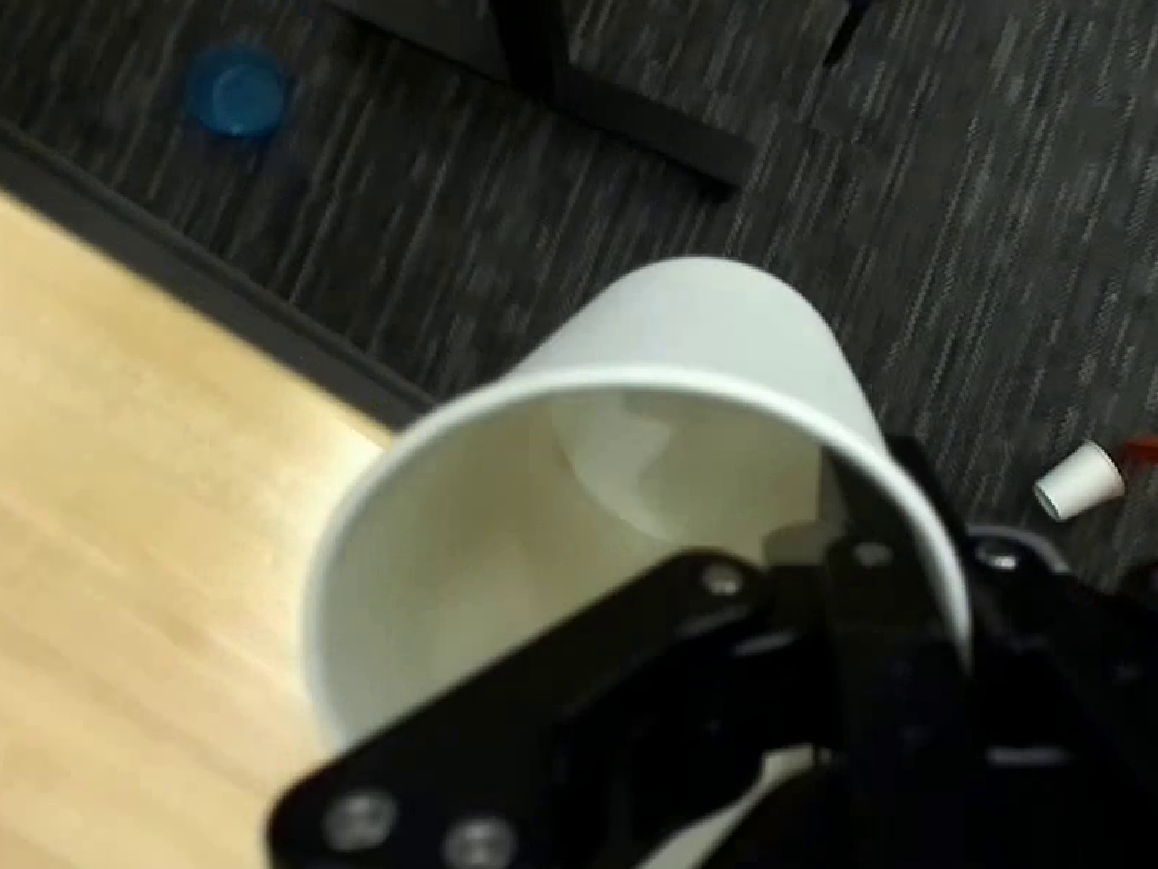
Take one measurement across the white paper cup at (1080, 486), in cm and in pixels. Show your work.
Physical size ≈ 10.7 cm
Opposite edges: (1048, 512), (1111, 462)
Size in the image = √((1111 - 1048)² + (512 - 462)²) = 80 px
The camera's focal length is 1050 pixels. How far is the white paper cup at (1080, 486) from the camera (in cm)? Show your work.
Distance = focal length × physical size / size in the image = 1050 × 10.7 / 80 = 140.4 cm
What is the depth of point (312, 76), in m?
1.381
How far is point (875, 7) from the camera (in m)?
1.484
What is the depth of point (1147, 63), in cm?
151.9
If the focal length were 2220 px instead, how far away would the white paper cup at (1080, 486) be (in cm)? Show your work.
Distance = focal length × physical size / size in the image = 2220 × 10.7 / 80 = 296.9 cm
